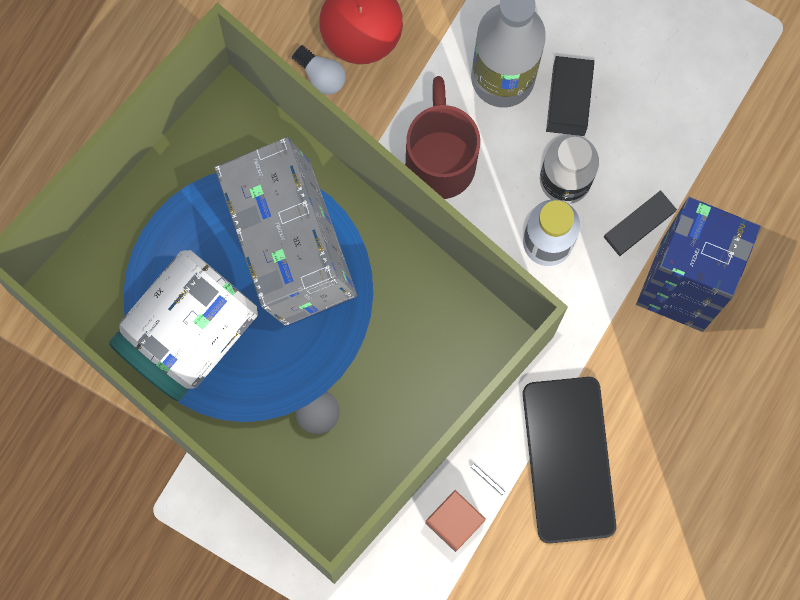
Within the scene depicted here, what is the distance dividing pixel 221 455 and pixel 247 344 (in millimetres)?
103

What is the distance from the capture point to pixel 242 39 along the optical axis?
2.08 metres

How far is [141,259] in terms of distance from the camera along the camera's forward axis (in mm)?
2177

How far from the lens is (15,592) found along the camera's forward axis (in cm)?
302.3

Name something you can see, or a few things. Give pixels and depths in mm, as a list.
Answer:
- phone [569,460]: 2159 mm
- box [698,264]: 2002 mm

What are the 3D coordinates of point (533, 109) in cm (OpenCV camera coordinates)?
(12.4, -17.7, 222.1)

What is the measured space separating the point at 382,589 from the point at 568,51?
528mm

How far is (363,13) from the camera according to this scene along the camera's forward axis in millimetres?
2162

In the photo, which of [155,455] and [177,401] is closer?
[177,401]

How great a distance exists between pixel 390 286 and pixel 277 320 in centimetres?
11.0

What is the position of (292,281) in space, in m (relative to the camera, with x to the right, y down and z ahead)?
(-0.092, -0.016, 2.055)

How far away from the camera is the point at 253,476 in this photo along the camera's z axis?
2.16 meters

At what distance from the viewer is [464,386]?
7.133ft

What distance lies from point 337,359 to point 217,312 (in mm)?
124

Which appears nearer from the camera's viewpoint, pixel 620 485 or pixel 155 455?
pixel 620 485

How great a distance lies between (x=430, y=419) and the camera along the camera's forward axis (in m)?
2.17

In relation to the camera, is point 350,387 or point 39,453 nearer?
point 350,387

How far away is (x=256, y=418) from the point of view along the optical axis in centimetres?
213.9
